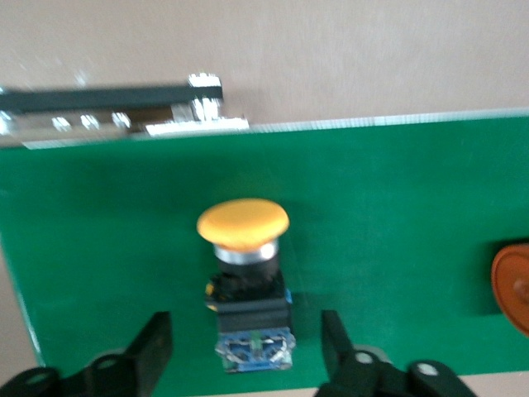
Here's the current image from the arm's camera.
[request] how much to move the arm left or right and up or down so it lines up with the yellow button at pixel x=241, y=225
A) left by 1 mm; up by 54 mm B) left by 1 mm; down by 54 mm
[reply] A) left by 1 mm; up by 54 mm
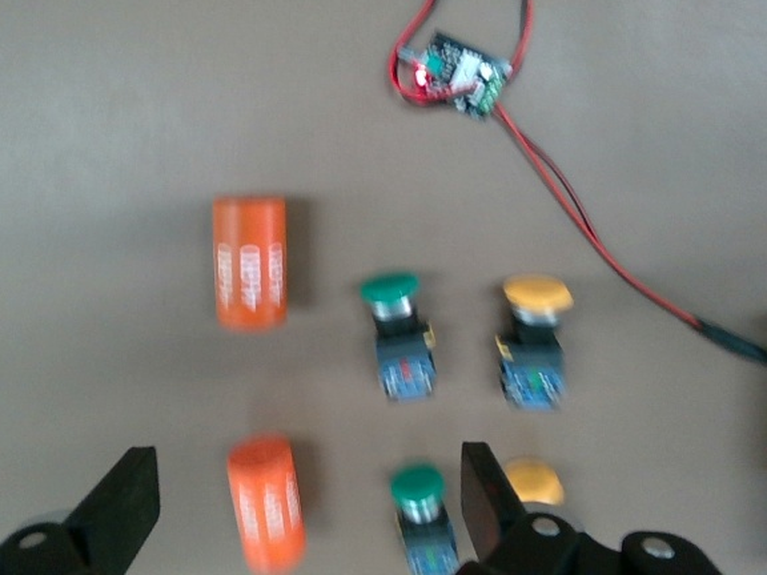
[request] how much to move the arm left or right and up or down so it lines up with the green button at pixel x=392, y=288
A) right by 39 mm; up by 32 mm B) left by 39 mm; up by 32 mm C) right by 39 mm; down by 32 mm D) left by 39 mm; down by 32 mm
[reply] A) right by 39 mm; up by 32 mm
